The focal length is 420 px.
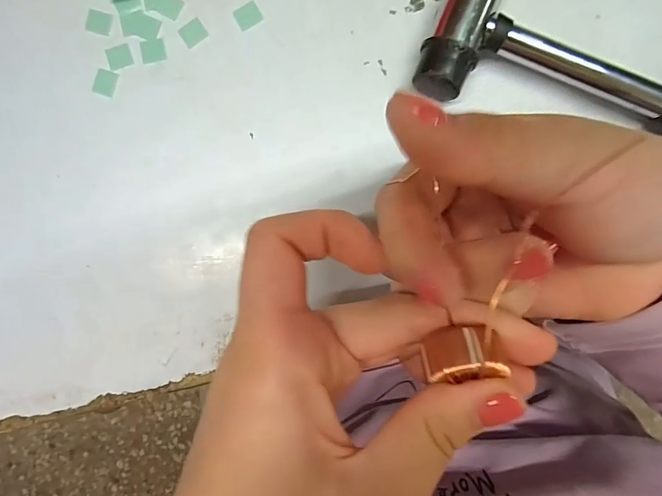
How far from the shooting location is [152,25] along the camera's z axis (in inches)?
7.74

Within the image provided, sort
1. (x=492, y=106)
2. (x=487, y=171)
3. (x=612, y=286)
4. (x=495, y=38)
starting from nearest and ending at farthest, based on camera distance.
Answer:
(x=487, y=171)
(x=612, y=286)
(x=495, y=38)
(x=492, y=106)

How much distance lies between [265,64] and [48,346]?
178 mm

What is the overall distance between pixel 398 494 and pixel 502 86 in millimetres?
177

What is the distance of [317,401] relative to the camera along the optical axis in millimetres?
107

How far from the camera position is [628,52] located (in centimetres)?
19.8

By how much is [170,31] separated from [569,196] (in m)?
0.19

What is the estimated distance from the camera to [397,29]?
0.649ft

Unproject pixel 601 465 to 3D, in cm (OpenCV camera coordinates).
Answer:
(11.5, 9.3, 18.5)

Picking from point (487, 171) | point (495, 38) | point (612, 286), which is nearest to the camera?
point (487, 171)

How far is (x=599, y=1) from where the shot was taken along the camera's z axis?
0.20 m

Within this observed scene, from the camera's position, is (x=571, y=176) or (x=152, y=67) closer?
(x=571, y=176)

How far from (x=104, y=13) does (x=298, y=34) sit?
95mm

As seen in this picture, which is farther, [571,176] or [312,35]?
[312,35]

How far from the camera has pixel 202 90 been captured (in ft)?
0.65

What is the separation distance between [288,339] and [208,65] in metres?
0.15

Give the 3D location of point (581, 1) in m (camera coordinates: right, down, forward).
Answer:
(0.115, -0.113, 0.197)

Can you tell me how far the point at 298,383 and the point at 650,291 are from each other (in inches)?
4.73

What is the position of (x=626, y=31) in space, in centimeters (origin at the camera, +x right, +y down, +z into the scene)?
(13.6, -10.0, 19.9)

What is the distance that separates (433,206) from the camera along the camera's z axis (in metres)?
0.13

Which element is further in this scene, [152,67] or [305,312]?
[152,67]

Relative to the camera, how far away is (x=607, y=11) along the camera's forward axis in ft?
0.65

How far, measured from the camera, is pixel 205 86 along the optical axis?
197mm
